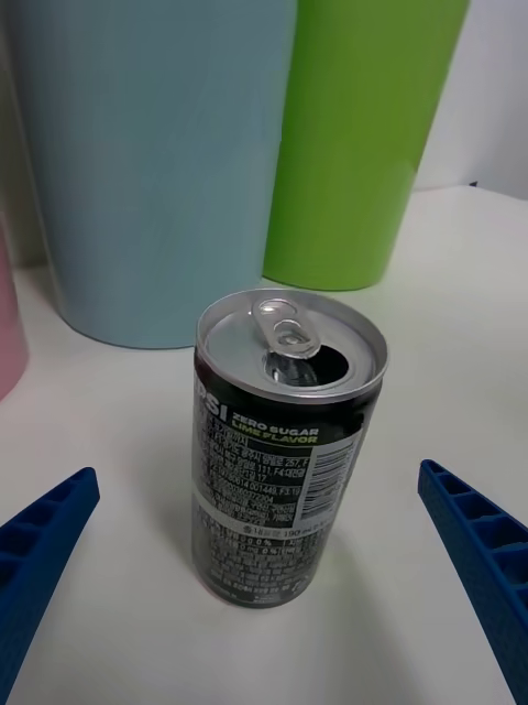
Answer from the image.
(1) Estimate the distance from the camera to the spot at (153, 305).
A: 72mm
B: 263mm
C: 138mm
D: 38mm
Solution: B
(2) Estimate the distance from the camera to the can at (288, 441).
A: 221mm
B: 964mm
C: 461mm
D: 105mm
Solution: D
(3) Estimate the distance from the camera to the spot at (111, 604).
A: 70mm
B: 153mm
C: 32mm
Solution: B
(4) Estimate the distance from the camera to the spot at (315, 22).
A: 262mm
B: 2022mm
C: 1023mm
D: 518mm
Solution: A
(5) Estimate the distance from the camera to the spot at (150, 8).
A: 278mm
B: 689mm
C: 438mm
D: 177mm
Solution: D
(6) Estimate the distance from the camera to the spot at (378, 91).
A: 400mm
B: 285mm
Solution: B
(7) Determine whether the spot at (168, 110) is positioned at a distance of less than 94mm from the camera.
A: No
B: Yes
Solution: A
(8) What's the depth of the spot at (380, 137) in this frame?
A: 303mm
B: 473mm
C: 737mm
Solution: A
